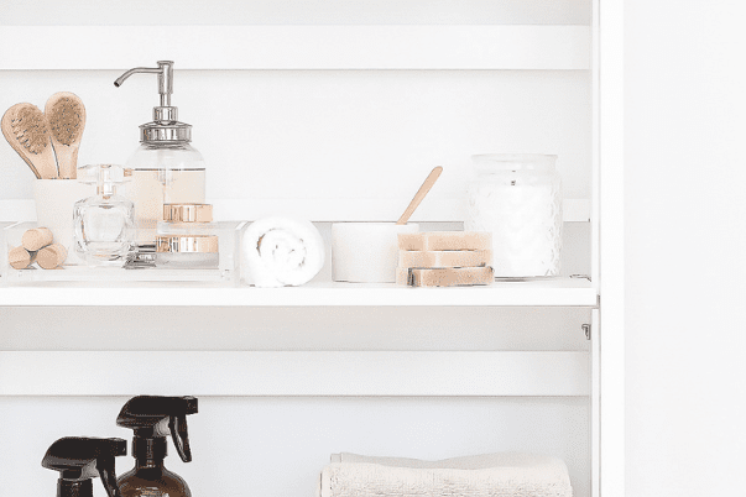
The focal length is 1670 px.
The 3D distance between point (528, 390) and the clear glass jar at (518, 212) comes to 22 centimetres.
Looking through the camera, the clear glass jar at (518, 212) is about 154 centimetres away.
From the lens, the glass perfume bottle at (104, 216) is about 151 centimetres away.
